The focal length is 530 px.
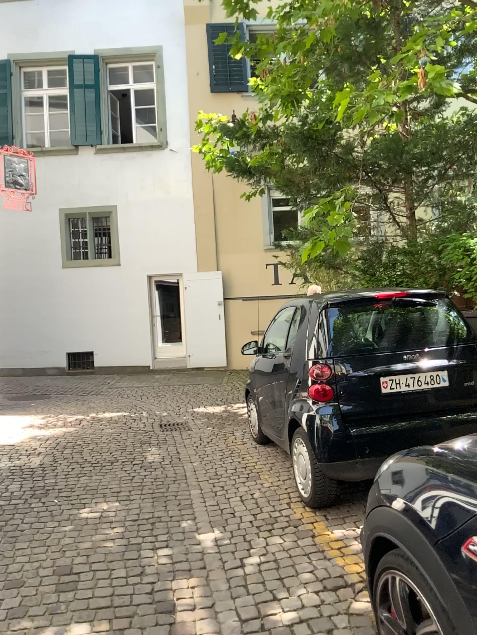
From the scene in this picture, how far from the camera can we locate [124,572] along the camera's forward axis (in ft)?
9.68

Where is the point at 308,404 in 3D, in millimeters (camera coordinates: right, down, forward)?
(488, 632, 3771)

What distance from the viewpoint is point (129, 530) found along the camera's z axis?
11.6ft

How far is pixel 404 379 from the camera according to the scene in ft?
12.0

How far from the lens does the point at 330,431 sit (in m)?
3.50

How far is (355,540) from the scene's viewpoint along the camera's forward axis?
3170mm

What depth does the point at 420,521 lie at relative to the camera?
169 cm

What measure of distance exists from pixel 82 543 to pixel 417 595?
2.34 metres

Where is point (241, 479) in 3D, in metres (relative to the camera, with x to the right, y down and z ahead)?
(0.01, 1.39, 4.51)

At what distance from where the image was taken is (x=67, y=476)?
467 centimetres

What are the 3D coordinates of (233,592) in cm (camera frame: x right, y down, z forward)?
(-3, 142, 271)

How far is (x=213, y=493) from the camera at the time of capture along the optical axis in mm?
4203

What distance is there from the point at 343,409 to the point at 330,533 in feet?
2.57

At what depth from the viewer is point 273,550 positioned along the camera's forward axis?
123 inches
